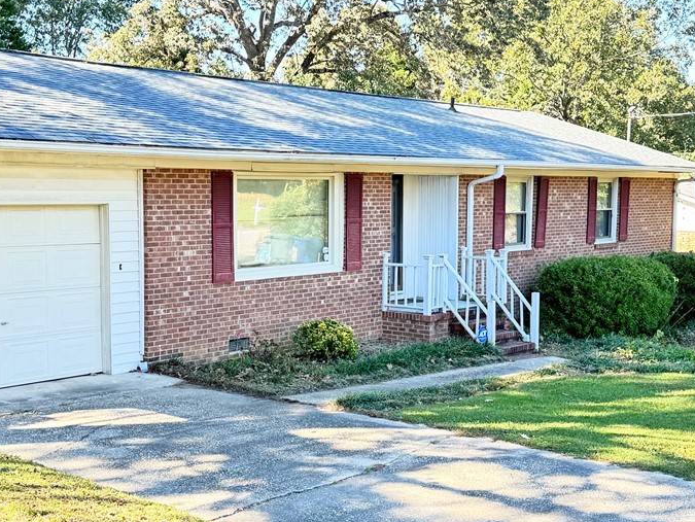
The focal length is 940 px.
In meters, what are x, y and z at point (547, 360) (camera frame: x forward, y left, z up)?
(13.08, -2.74, -1.38)

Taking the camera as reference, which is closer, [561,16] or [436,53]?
[436,53]

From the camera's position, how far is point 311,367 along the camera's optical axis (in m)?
11.7

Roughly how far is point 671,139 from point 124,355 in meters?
39.6

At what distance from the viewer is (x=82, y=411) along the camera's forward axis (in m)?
8.84

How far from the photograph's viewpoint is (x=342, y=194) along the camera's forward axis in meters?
13.5

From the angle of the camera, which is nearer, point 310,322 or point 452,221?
point 310,322

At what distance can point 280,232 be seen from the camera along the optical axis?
42.1 ft

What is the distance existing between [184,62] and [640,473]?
2777cm

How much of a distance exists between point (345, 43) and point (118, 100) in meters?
21.8

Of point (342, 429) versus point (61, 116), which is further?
point (61, 116)

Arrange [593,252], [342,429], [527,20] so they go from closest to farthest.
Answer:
1. [342,429]
2. [593,252]
3. [527,20]

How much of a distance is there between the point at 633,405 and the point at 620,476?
9.45ft

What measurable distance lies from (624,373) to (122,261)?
21.2 ft

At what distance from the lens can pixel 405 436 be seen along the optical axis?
27.0 feet

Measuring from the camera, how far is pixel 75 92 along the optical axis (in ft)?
38.5

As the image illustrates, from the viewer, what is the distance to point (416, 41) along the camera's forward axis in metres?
32.3

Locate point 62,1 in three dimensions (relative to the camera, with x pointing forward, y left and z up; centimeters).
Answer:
(3948, 1203, 1094)

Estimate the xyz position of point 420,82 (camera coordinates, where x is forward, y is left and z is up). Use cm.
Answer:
(3707, -283, 694)

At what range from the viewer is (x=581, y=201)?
18.4 metres

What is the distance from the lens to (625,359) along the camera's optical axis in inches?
520

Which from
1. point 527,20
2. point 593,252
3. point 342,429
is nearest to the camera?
point 342,429

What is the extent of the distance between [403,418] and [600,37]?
36.1 m
